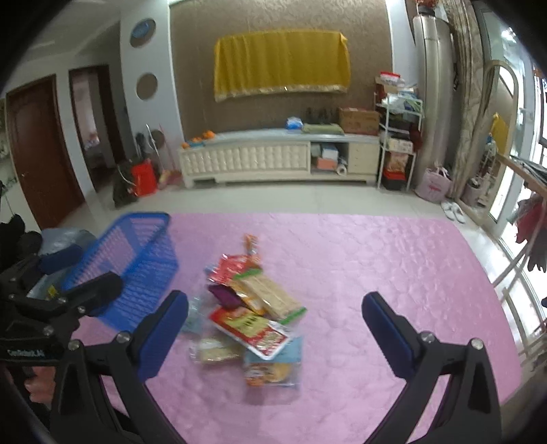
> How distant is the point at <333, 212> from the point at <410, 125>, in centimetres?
~98.7 cm
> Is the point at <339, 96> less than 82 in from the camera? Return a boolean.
True
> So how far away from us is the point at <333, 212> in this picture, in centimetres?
It's about 134.4 cm away.
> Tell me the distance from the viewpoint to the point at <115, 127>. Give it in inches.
It's roughly 93.0 in from the lens.
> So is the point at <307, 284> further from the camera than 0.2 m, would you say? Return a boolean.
True
